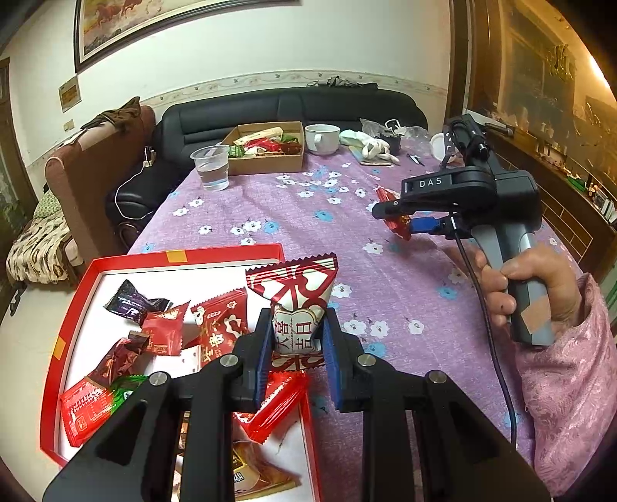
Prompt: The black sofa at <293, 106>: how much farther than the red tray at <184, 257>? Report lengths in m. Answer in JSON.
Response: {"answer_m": 1.03}

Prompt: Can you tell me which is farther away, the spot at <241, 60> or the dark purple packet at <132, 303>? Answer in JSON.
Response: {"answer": "spot at <241, 60>"}

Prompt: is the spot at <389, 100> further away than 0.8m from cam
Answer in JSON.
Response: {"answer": true}

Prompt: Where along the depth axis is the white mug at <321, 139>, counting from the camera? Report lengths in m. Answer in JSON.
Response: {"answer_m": 0.50}

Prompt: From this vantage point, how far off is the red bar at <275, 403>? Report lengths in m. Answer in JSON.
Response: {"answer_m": 0.14}

